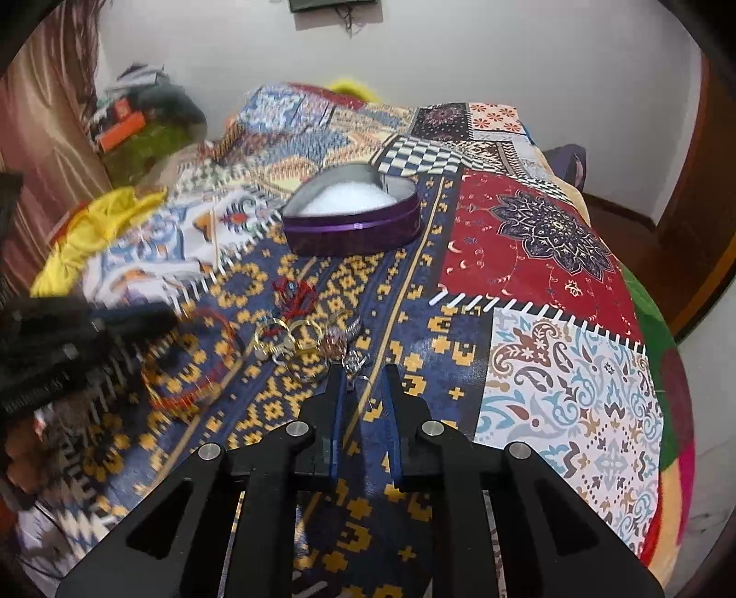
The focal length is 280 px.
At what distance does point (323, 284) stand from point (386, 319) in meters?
0.051

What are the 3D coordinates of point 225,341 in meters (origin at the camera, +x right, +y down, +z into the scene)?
(-0.080, 0.022, 0.158)

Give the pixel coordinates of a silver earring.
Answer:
(352,360)

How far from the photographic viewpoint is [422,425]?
0.078m

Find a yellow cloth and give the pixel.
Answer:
(92, 230)

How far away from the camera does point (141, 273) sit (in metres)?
0.169

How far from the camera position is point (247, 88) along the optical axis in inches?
44.42

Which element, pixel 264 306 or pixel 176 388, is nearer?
pixel 176 388

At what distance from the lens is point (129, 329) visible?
0.361 feet

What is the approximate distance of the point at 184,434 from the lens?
0.112 meters

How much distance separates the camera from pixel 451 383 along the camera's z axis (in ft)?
0.390

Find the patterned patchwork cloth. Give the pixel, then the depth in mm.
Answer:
(530, 239), 181 mm

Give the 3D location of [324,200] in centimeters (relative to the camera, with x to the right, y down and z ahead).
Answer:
(-2.8, -8.5, 22.1)

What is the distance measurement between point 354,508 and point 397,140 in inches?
14.78

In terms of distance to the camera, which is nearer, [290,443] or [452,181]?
[290,443]

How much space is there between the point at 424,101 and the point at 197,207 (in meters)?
1.305

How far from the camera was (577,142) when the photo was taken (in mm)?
973

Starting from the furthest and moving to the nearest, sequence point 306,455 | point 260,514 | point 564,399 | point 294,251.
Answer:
1. point 294,251
2. point 564,399
3. point 306,455
4. point 260,514

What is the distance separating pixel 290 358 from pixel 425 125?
0.662m

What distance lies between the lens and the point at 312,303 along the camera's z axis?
6.72 inches
